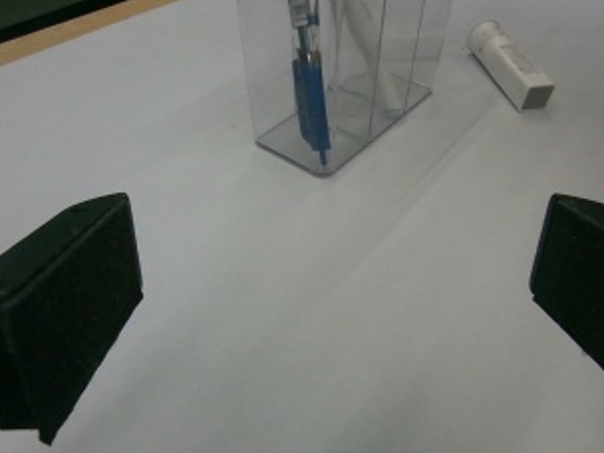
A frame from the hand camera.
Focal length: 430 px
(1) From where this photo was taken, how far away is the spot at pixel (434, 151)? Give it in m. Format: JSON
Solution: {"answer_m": 0.264}
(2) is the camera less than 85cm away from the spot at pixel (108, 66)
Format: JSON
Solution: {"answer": true}
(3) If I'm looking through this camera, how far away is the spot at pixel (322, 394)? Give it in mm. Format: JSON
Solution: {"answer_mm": 166}
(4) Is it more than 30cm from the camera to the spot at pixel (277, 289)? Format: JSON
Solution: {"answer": false}
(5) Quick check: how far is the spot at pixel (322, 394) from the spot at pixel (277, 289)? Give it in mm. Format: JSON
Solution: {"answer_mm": 53}
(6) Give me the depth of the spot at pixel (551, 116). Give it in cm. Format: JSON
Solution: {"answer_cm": 28.6}
